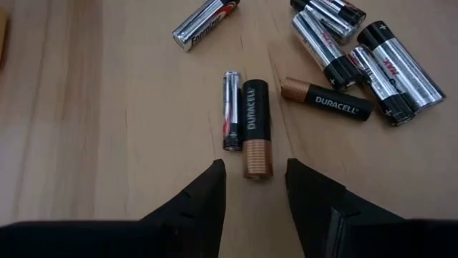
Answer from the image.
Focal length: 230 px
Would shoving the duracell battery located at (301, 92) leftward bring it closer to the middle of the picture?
yes

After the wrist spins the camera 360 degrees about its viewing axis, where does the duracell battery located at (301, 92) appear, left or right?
right

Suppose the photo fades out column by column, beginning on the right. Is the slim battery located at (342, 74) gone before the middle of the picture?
yes

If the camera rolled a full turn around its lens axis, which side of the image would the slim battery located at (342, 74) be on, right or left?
right

